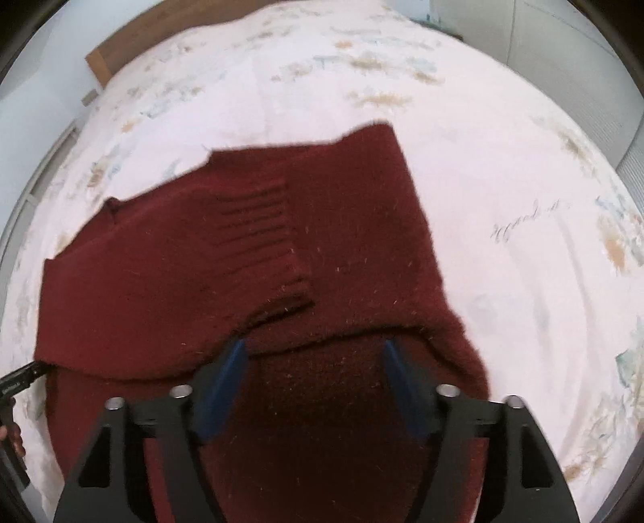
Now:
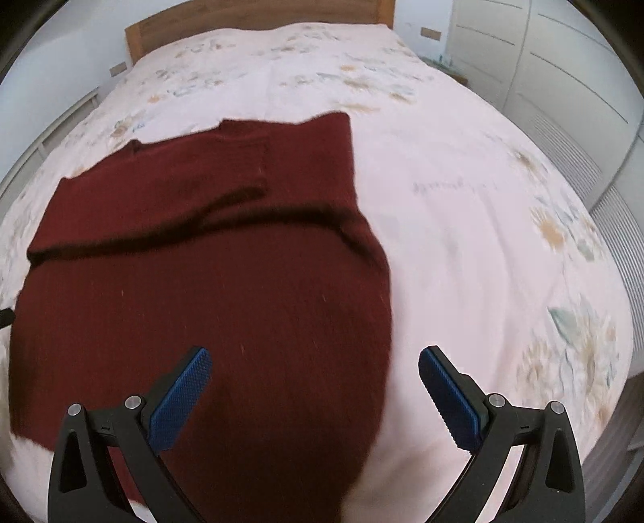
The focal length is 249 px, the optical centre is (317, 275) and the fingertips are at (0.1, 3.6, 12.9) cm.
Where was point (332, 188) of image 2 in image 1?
[411, 282]
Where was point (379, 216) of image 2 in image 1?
[468, 299]
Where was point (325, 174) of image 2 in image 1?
[394, 252]
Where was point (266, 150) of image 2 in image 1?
[292, 211]
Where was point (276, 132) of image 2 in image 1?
[294, 168]
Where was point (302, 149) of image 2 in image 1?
[345, 201]
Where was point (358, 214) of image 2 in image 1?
[453, 320]
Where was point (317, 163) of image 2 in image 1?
[378, 233]
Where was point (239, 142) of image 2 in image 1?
[246, 198]
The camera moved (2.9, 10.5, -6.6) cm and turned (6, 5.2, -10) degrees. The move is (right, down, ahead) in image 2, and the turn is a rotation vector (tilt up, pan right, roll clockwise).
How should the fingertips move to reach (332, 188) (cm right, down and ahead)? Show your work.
In image 1: (411, 282)
Lens distortion: small
Corrected for the turn = (411, 282) rotated by (-6, -5.2, 10) degrees = (382, 322)
Disparity in y = 322 − 188 = 134 px
Pixels from centre = 322 − 275 = 47 px
Depth = (focal length × move down − pixels from centre × move ahead) / disparity = (249 × 10.5 − 47 × (-6.6)) / 134 = (2614.5 − (-310.2)) / 134 = 2924.7 / 134 = 21.8 cm
Right of the camera ≈ 1.3 cm
Down from the camera ≈ -8.0 cm
Offset = (right, down, depth) − fingertips = (1.3, -8.0, 21.8) − (0.1, 3.6, 12.9) = (1.2, -11.6, 8.9) cm
Between the fingers? no
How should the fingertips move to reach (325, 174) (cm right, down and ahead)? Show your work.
In image 1: (394, 252)
Lens distortion: small
Corrected for the turn = (394, 252) rotated by (-6, -5.2, 10) degrees = (370, 290)
Disparity in y = 290 − 174 = 116 px
Pixels from centre = 290 − 275 = 15 px
Depth = (focal length × move down − pixels from centre × move ahead) / disparity = (249 × 10.5 − 15 × (-6.6)) / 116 = (2614.5 − (-99)) / 116 = 2713.5 / 116 = 23.4 cm
Right of the camera ≈ 0.7 cm
Down from the camera ≈ -10.1 cm
Offset = (right, down, depth) − fingertips = (0.7, -10.1, 23.4) − (0.1, 3.6, 12.9) = (0.6, -13.7, 10.5) cm
Between the fingers? no
